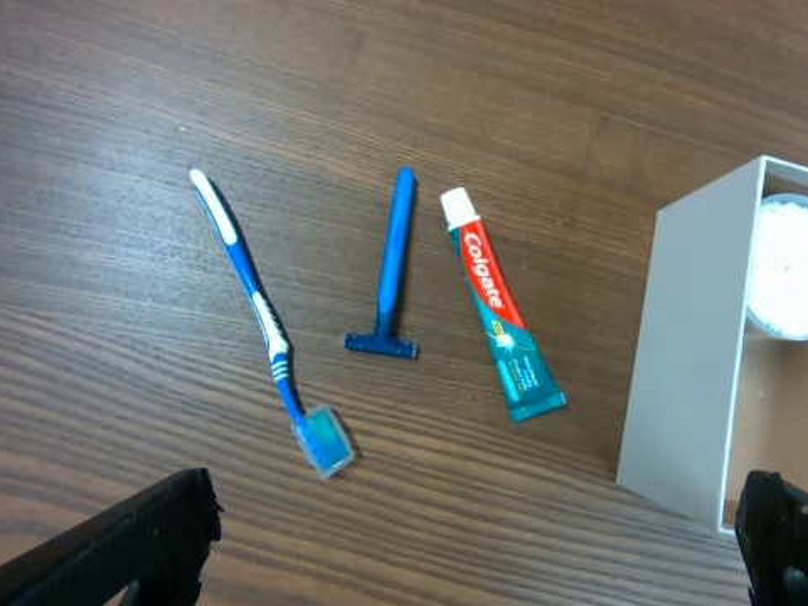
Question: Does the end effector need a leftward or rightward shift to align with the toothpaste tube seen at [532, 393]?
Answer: That's right.

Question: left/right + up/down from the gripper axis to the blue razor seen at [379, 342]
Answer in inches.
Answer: The sideways and vertical offset from the gripper's axis to the blue razor seen at [379, 342] is 2.2 in to the left and 3.4 in down.

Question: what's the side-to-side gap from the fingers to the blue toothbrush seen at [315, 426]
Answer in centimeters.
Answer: 9.0 cm to the left.

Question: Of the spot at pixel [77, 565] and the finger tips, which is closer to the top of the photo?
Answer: The finger tips are closer to the top edge than the spot at pixel [77, 565].

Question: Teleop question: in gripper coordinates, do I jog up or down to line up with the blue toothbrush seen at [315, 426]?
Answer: In the gripper's frame, the vertical direction toward the blue toothbrush seen at [315, 426] is down.

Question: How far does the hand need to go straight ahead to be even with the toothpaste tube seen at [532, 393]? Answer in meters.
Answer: Around 0.201 m forward.

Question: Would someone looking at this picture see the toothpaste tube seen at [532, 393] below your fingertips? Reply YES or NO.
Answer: NO.

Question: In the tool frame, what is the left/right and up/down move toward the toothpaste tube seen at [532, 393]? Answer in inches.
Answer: It's 1.3 in to the right and 4.7 in down.

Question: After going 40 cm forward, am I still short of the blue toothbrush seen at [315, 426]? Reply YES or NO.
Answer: NO

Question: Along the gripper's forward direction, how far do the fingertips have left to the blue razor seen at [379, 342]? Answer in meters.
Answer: Approximately 0.205 m.

